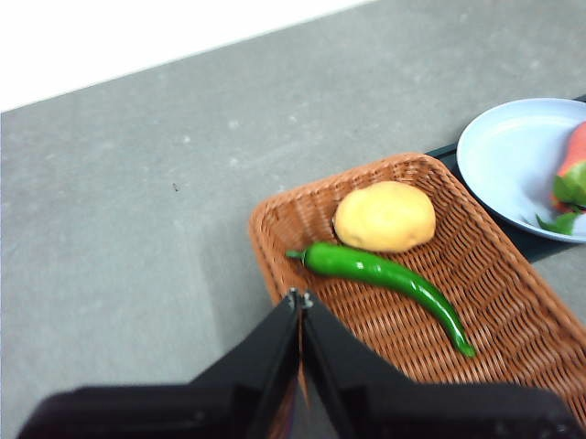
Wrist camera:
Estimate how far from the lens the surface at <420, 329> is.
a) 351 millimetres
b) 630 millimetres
a
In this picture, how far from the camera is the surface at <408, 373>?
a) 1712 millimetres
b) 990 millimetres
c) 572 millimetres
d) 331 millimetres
d
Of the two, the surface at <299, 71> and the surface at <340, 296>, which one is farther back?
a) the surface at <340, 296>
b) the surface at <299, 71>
b
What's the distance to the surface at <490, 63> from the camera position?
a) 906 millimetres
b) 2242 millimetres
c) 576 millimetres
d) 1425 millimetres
c
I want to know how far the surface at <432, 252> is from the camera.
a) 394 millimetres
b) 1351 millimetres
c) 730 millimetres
a
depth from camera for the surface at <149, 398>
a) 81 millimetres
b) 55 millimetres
b
